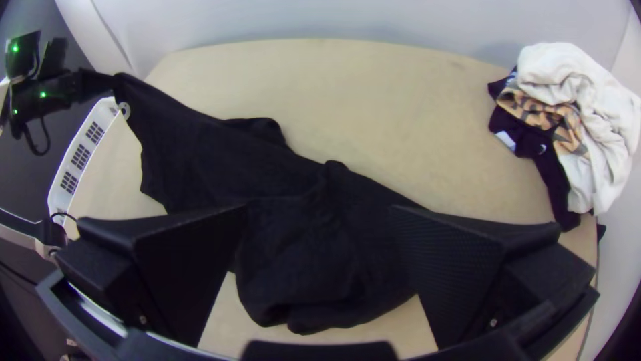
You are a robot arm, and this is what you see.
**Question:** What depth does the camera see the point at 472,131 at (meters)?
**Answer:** Approximately 0.292 m

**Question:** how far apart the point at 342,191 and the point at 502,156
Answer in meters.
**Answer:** Approximately 0.247 m

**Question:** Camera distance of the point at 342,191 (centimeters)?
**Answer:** Approximately 25.1 cm

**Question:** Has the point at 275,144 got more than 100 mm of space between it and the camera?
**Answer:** Yes

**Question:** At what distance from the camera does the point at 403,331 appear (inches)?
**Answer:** Approximately 6.9 in

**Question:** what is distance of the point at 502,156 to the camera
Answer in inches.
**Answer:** Approximately 10.3 in

